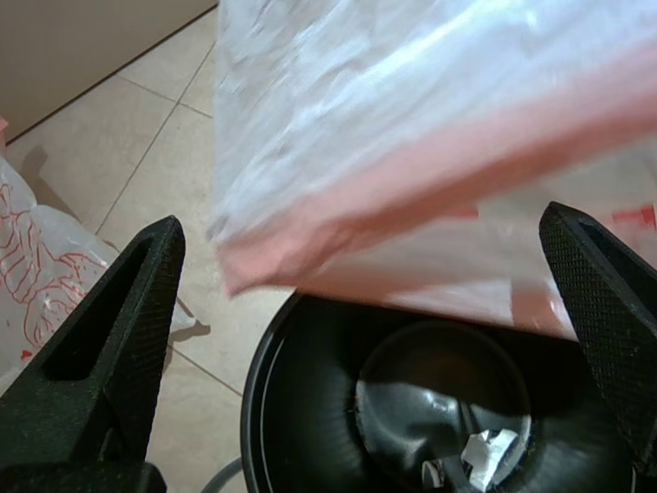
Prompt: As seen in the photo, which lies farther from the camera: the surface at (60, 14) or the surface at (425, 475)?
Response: The surface at (60, 14) is more distant.

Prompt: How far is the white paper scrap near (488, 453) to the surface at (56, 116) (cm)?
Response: About 82.3 centimeters, straight-line.

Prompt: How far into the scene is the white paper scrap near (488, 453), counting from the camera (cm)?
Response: The camera is 50.1 centimeters from the white paper scrap near (488, 453).

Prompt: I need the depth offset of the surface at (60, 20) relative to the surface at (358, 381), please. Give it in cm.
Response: 14.4 centimeters farther.

